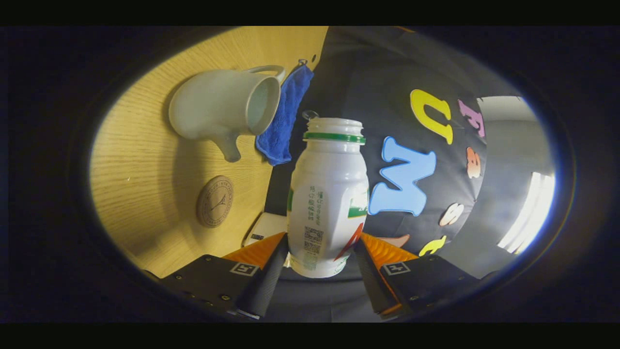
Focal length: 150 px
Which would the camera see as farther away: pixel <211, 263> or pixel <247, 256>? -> Pixel <247, 256>
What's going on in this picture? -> Seen through a fisheye lens, a gripper with orange and black jaws is around a white bottle, near a pale pitcher, a blue cloth and colorful letters on a dark surface.
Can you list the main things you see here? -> Bottle, pale pitcher, blue cloth, round brown disc, colorful letters, gripper jaws
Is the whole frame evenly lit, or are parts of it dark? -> The middle is lit well enough to see, but the edges and corners are nearly black.
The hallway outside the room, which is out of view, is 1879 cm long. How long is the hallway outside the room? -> 1879 cm
